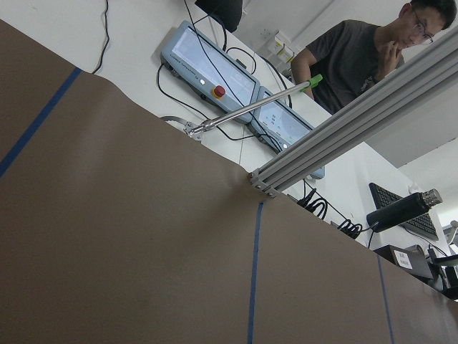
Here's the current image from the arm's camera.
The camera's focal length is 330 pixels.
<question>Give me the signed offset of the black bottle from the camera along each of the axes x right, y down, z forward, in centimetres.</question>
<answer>(57.4, 9.2, 101.5)</answer>
